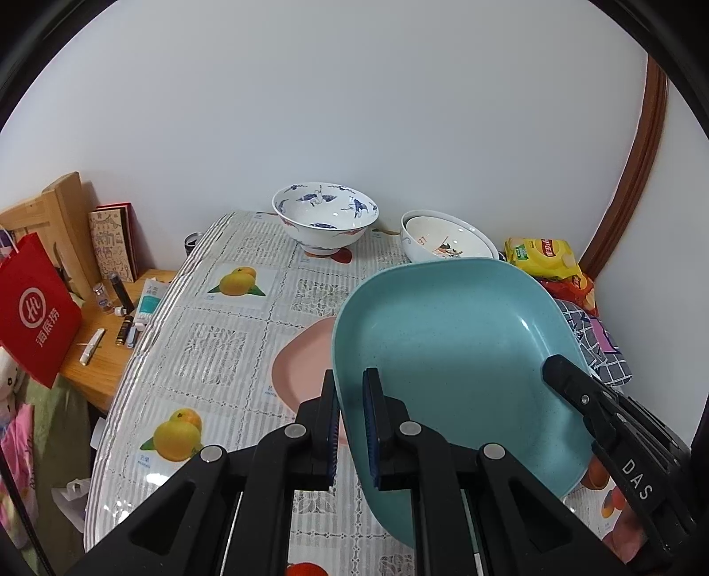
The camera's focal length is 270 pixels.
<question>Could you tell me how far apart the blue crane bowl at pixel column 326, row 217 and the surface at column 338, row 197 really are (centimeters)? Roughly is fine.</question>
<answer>~5 cm</answer>
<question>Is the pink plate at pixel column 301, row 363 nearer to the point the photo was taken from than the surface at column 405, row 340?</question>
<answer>no</answer>
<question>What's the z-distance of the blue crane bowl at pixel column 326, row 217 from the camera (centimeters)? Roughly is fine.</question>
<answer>The blue crane bowl at pixel column 326, row 217 sits about 51 cm away.</answer>
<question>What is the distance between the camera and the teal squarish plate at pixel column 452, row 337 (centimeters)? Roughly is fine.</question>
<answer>The depth is 15 cm.</answer>
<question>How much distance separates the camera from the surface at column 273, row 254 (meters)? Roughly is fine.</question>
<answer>Roughly 0.44 m.</answer>
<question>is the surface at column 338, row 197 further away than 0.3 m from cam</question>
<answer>yes</answer>
